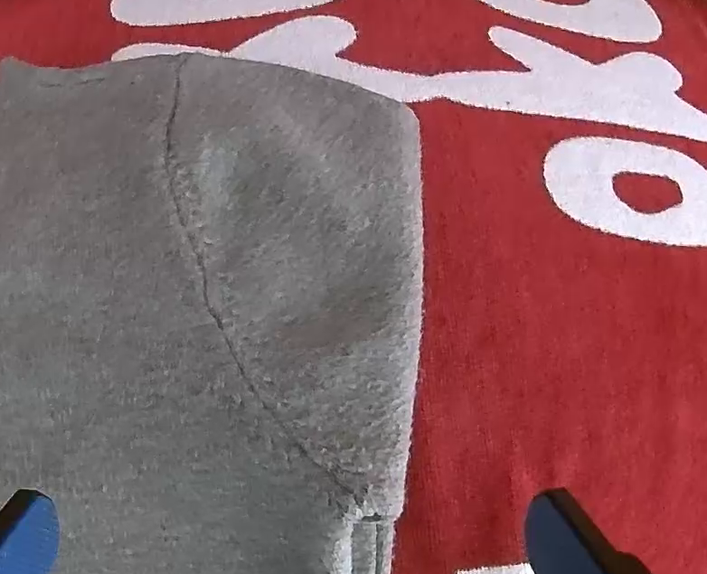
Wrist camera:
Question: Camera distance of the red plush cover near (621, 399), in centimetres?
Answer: Roughly 21.6 centimetres.

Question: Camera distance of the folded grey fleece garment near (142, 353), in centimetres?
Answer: Roughly 16.7 centimetres.

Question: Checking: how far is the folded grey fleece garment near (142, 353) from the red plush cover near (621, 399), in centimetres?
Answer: Roughly 19.2 centimetres.

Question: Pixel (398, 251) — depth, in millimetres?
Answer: Roughly 185 millimetres.

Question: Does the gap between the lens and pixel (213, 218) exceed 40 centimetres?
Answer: No.

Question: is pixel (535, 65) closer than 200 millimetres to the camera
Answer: No.

